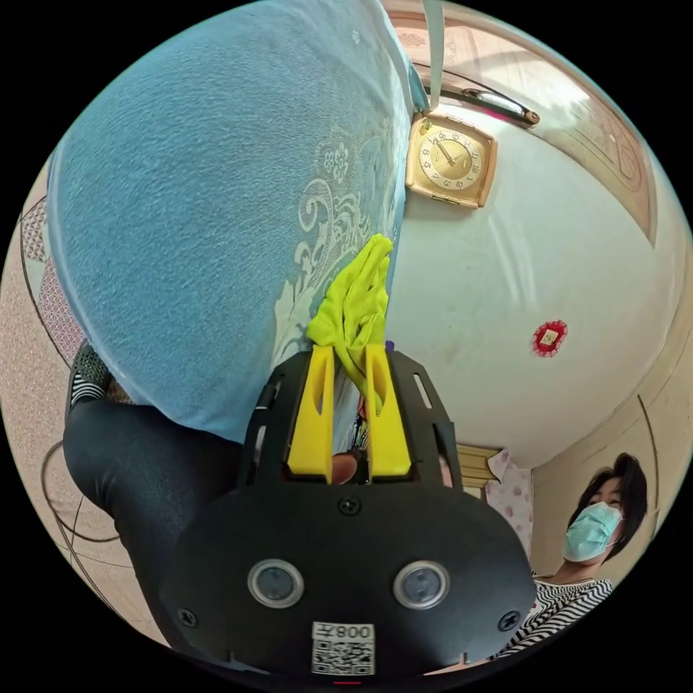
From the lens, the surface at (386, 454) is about 2.6 in away.
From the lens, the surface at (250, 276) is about 4.0 in away.
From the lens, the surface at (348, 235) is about 10.0 in away.
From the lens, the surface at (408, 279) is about 42.7 in away.
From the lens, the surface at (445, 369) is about 57.0 in away.
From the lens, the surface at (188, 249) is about 2.4 in away.
